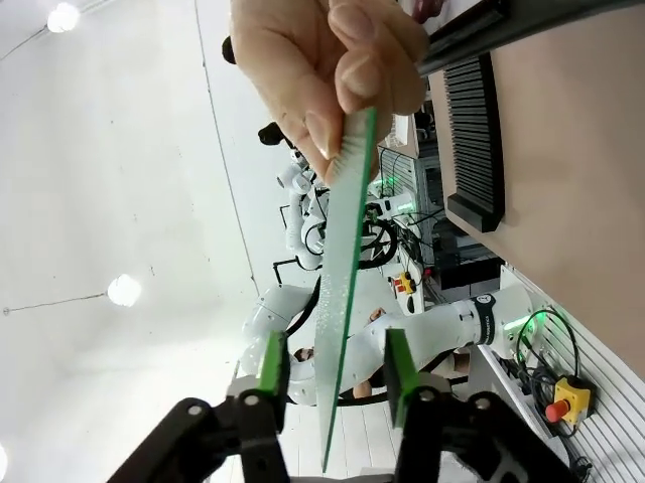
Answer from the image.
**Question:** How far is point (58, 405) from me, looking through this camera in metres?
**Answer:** 3.36 m

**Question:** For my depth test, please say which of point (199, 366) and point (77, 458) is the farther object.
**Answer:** Point (199, 366)

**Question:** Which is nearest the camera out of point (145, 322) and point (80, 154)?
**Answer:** Point (80, 154)

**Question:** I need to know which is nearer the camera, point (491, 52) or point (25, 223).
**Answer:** Point (491, 52)

